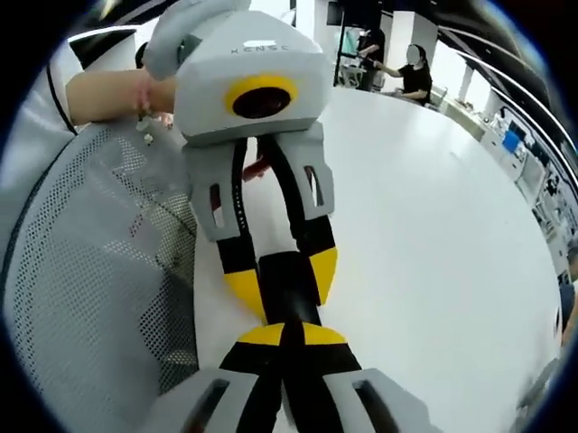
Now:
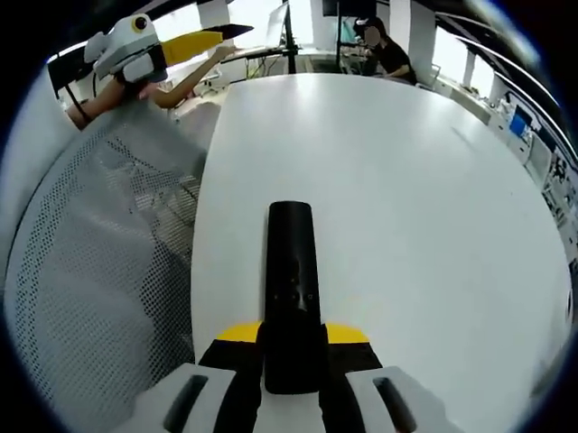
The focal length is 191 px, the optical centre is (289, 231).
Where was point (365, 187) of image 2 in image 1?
[372, 227]
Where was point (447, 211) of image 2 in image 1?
[448, 250]
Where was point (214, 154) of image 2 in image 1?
hidden
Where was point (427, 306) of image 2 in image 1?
[425, 346]
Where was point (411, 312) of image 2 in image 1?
[410, 354]
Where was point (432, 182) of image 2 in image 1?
[435, 219]
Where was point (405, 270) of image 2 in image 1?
[408, 315]
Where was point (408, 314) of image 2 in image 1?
[408, 356]
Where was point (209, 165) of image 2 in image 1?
hidden
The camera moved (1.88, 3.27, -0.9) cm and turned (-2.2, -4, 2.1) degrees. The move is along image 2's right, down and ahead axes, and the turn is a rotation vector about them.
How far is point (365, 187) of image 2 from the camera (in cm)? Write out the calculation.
Same point in image 1: (372, 227)
Lens distortion: too large to triangulate
Depth ≈ 18.8 cm
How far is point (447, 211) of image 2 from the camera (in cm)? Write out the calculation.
Same point in image 1: (448, 250)
Lens distortion: too large to triangulate
Depth ≈ 16.6 cm
